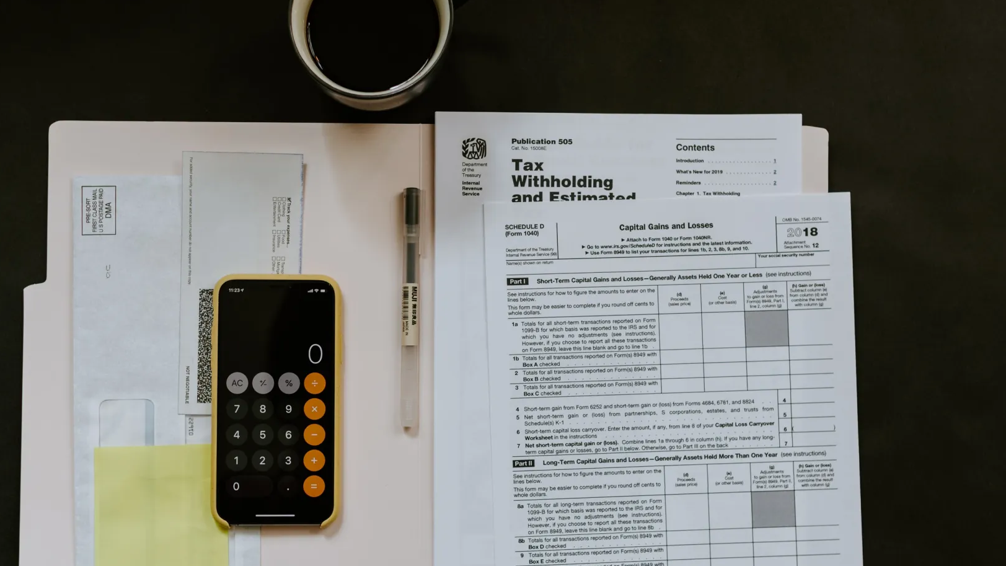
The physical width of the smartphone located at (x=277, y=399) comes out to 7.4 cm.
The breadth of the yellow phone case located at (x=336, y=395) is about 7.3 cm.
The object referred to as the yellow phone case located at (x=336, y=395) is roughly 14.7 cm long.
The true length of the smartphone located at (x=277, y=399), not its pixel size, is 14.4 cm.
